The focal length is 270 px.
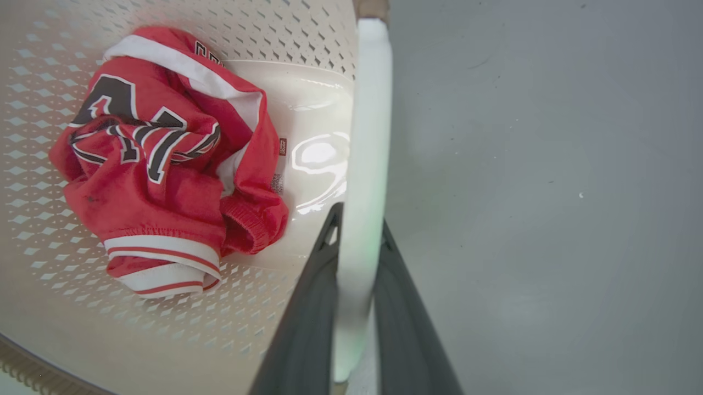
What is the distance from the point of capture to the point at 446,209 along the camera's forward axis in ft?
0.835

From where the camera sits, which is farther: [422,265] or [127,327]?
[422,265]

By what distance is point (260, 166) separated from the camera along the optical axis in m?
0.251

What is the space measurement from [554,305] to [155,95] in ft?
1.247

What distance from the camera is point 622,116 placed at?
21.4 cm

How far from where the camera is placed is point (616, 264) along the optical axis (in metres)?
0.228

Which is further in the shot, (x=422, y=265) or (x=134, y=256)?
(x=422, y=265)

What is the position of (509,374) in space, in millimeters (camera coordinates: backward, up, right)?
(-256, -176, 157)

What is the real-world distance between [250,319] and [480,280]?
0.672 feet

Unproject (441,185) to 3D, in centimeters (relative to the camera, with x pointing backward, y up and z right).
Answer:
(-25.3, 0.8, 8.6)

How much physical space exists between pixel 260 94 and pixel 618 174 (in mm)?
312

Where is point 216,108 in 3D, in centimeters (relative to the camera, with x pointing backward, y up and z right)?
(-23.4, 7.4, -11.4)

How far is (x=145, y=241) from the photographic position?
193 millimetres

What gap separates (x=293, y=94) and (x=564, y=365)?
365 mm

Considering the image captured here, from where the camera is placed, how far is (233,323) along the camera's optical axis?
198 millimetres

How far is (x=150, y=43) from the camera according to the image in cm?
21.5

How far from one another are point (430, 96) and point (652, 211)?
0.698 feet

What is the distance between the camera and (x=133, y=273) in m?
0.192

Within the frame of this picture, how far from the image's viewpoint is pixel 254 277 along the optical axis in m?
0.256

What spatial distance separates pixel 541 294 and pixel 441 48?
241mm
